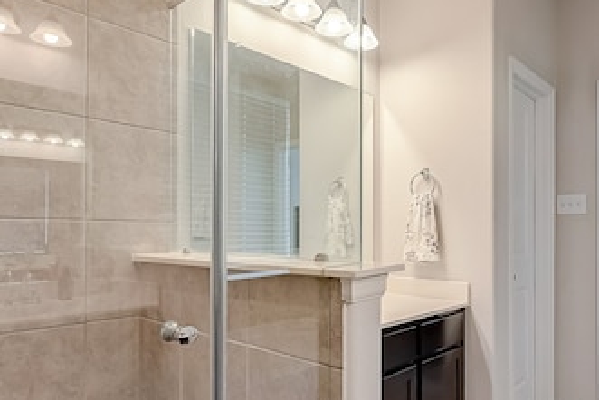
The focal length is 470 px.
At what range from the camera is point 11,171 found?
138 centimetres

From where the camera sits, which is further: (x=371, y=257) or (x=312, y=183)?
(x=371, y=257)

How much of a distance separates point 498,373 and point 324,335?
5.21 feet

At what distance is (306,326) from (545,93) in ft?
8.45

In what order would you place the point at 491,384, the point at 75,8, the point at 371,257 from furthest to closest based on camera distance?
the point at 371,257 > the point at 491,384 > the point at 75,8

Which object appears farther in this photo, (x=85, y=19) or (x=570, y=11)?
(x=570, y=11)

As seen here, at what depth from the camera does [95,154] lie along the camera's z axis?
153 cm

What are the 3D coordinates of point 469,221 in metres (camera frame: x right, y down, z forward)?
(0.91, 0.12, 2.44)

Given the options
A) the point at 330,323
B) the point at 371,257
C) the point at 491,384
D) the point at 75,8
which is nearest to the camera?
the point at 330,323

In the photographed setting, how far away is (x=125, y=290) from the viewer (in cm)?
156

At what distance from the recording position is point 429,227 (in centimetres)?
254

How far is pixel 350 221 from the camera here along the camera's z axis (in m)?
1.53

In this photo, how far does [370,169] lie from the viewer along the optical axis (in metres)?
2.83

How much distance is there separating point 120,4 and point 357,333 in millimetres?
1306

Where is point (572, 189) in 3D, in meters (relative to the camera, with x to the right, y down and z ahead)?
(1.79, -0.07, 3.00)

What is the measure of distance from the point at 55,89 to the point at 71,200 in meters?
0.33

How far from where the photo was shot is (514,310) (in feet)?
8.79

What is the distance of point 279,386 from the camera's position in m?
1.25

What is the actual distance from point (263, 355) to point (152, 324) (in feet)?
1.52

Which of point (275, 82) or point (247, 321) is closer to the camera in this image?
point (247, 321)

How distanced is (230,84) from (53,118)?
1.80ft

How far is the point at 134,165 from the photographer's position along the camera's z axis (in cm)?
160

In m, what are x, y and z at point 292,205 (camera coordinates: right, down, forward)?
(-0.02, 0.02, 1.50)
